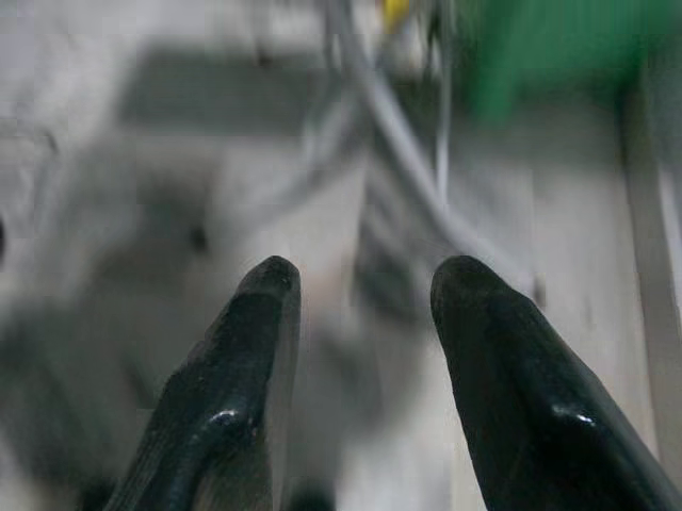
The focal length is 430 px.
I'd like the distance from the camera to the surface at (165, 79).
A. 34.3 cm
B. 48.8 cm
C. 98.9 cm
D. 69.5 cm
C.
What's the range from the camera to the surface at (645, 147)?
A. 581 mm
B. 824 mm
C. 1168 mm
B.
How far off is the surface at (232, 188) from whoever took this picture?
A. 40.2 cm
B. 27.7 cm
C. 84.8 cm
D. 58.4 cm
C.
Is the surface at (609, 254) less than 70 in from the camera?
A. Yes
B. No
A.
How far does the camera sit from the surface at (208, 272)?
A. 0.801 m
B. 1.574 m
A.
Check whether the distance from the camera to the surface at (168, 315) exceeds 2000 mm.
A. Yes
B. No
B.
